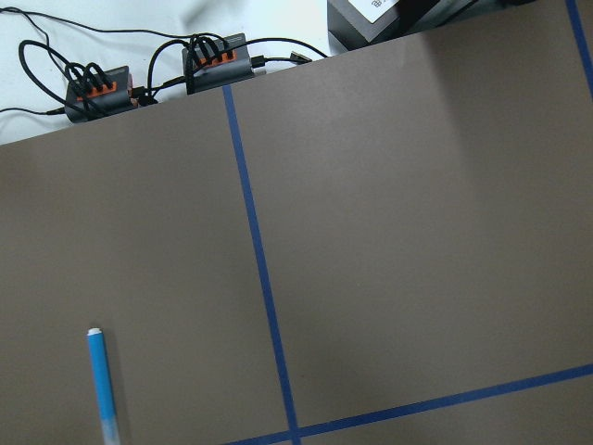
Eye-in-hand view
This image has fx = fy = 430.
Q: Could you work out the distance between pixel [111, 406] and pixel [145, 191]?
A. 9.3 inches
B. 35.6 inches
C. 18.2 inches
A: A
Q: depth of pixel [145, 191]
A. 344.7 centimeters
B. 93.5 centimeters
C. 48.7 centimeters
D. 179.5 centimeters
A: C
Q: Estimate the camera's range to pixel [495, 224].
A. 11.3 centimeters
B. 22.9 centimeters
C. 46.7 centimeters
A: C
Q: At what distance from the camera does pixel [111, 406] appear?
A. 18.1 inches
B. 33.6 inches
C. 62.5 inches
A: A
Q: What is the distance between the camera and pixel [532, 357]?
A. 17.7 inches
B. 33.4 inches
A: A
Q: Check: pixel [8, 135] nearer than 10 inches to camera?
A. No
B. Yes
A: A
